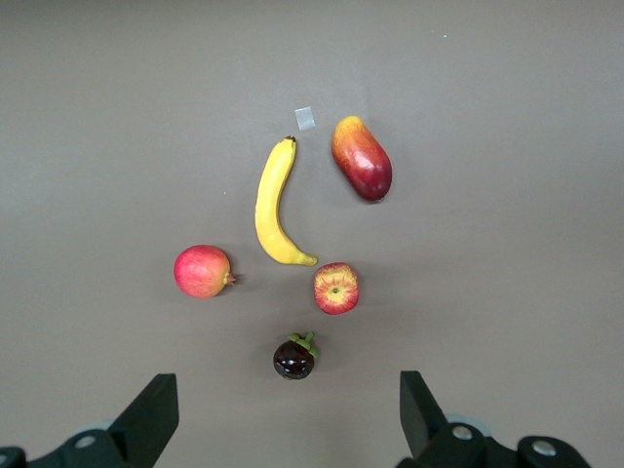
Camera-wise, the point at (310, 39) or the point at (24, 422), which is closer?
Answer: The point at (310, 39).
Camera-wise, the point at (458, 24) or the point at (43, 360), which is closer?
Answer: The point at (458, 24).
Camera-wise, the point at (600, 41) or the point at (510, 426), which is closer?
Answer: The point at (600, 41).
